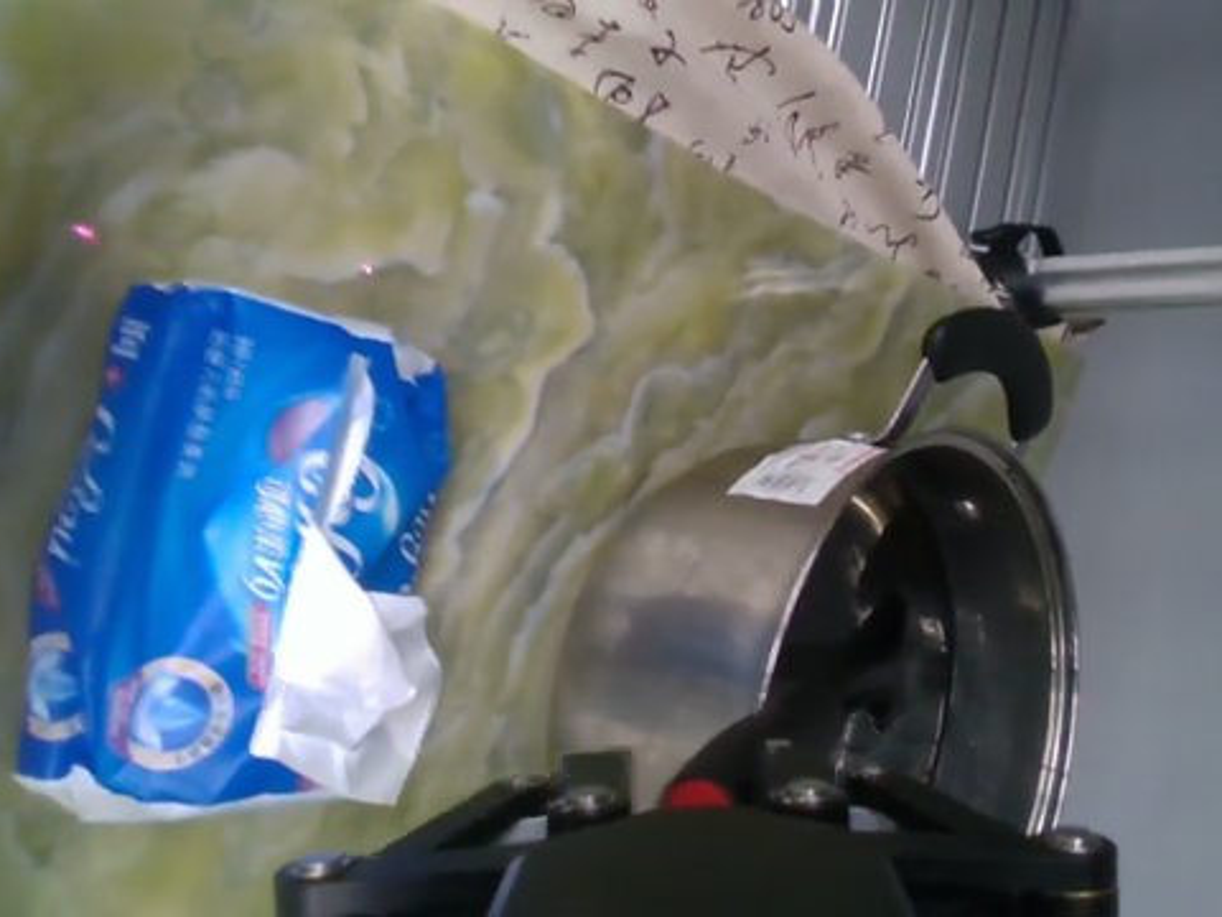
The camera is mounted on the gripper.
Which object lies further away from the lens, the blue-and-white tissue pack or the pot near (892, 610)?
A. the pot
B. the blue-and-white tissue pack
A.
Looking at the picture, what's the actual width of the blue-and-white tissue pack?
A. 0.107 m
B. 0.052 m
A.
